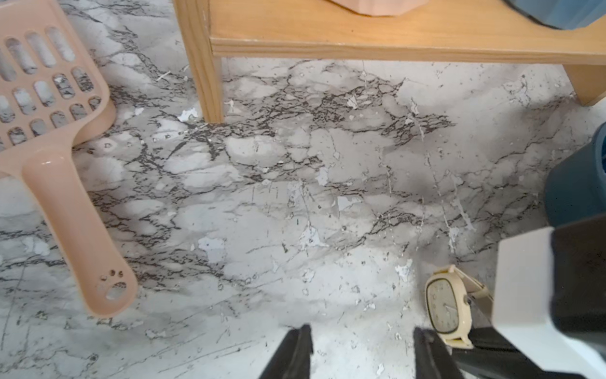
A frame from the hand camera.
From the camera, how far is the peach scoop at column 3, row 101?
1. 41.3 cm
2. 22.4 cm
2. 22.4 cm
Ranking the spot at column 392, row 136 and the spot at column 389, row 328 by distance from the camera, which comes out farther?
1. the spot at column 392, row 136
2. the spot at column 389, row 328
1. the spot at column 392, row 136
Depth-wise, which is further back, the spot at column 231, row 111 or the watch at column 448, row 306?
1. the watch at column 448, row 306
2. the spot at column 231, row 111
2. the spot at column 231, row 111
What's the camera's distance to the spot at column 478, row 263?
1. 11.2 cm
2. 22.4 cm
2. 22.4 cm
